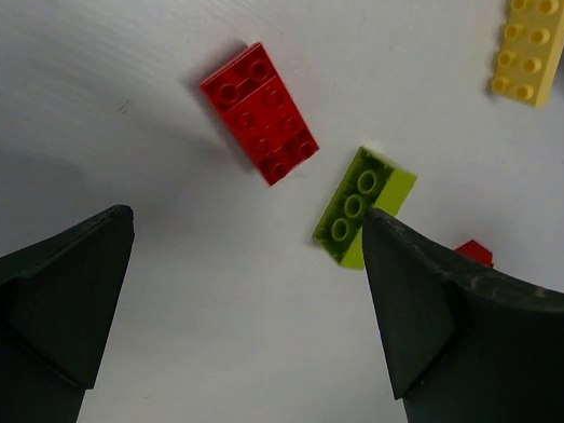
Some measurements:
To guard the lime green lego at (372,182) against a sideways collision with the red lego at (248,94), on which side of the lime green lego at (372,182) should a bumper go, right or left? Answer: left
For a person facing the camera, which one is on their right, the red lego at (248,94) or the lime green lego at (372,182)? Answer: the red lego
